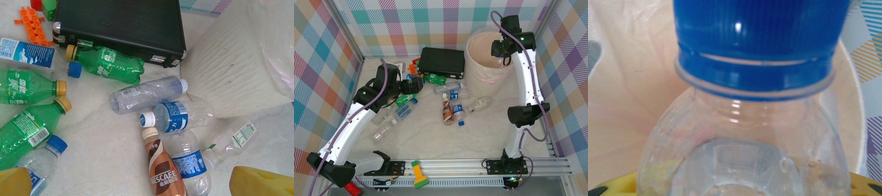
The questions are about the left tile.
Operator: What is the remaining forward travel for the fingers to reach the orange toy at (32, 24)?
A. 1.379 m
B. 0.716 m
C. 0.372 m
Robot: C. 0.372 m
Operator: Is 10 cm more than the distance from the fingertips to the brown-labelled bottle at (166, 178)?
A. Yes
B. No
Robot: B. No
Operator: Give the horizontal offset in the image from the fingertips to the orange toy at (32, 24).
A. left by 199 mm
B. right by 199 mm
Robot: A. left by 199 mm
